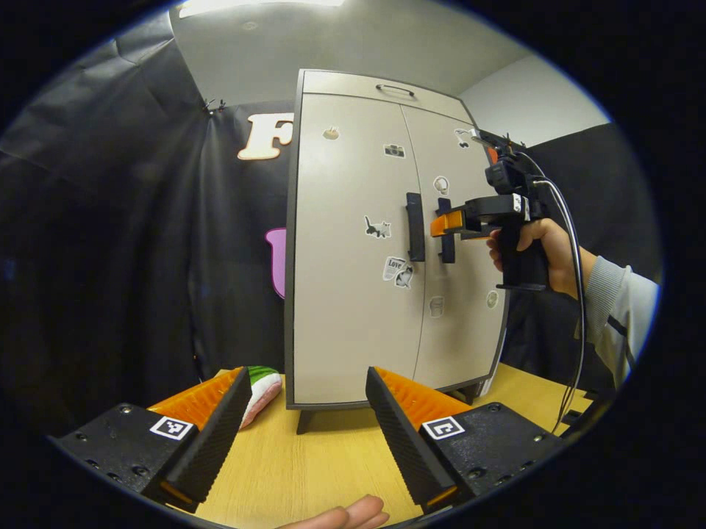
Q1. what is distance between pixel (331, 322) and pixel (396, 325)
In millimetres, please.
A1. ~129 mm.

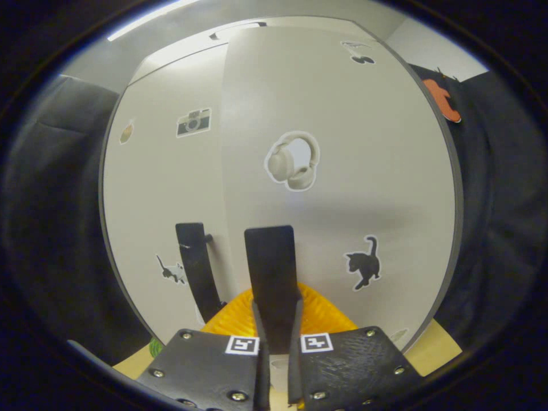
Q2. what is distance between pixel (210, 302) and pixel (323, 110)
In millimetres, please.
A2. ~222 mm.

